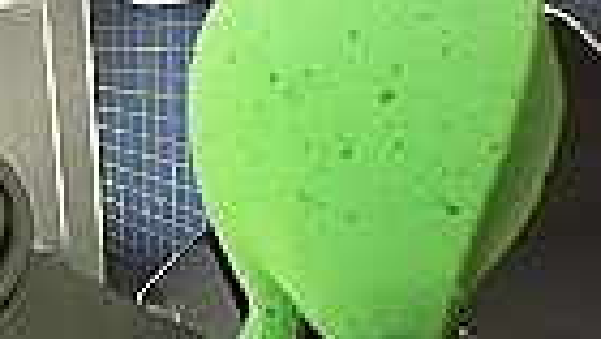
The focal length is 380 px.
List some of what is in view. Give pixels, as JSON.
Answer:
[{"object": "sponge", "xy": [358, 143]}]

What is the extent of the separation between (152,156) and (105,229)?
357mm

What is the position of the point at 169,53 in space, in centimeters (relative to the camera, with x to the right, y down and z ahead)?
(-30.7, -27.2, 85.7)

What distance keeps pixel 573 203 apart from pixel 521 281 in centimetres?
6.5

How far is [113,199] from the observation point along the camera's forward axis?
1.08 m

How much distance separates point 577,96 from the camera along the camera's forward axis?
25.7 cm

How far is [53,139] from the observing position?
98.5 cm

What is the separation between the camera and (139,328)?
0.22 meters

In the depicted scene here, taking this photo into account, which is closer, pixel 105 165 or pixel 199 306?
pixel 199 306

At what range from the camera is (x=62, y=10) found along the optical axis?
94.9 centimetres

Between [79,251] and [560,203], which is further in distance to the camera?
[79,251]

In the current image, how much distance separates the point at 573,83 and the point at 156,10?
0.85 meters

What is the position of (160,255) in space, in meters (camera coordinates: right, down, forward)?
(-0.382, 0.235, 1.005)

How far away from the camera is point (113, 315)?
219 mm

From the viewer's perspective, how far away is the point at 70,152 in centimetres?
102.9

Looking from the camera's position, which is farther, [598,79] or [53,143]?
[53,143]

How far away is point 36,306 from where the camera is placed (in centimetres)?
19.9

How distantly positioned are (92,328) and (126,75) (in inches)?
34.81
